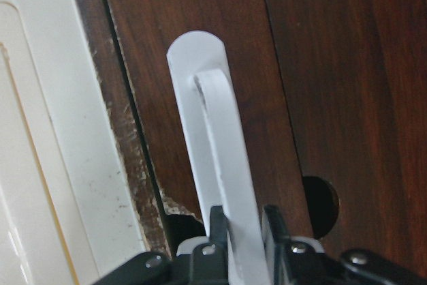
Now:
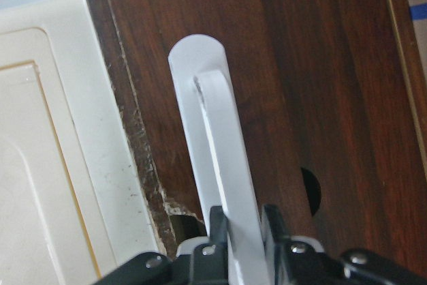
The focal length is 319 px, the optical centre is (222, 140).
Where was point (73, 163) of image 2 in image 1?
[51, 168]
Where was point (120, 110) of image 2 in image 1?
[108, 107]
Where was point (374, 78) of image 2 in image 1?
[406, 76]
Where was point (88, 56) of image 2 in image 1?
[69, 40]
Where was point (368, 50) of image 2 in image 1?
[400, 42]
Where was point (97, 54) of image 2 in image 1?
[80, 38]
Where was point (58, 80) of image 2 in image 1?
[32, 69]
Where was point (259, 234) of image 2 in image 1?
moved
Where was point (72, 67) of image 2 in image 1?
[49, 52]
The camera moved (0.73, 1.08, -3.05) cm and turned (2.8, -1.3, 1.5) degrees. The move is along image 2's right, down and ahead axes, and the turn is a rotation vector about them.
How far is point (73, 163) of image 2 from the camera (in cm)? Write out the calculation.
Same point in image 1: (51, 168)
Lens distortion: small
With the camera's turn undone = (51, 168) rotated by (-2.8, 1.3, -1.5) degrees = (60, 188)
Disparity in y = 188 - 163 = 25 px
Pixels from centre = 188 - 140 = 48 px
Depth = (focal length · move down - pixels from centre · move ahead) / disparity = (319 · 1.08 - 48 · (-3.05)) / 25 = (344.52 - (-146.4)) / 25 = 490.92 / 25 = 19.6 cm
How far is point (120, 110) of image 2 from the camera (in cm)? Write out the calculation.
Same point in image 1: (108, 107)
Lens distortion: small
With the camera's turn undone = (108, 107) rotated by (-2.8, 1.3, -1.5) degrees = (116, 126)
Disparity in y = 126 - 110 = 16 px
Pixels from centre = 126 - 140 = -14 px
Depth = (focal length · move down - pixels from centre · move ahead) / disparity = (319 · 1.08 - (-14) · (-3.05)) / 16 = (344.52 - 42.7) / 16 = 301.82 / 16 = 18.9 cm
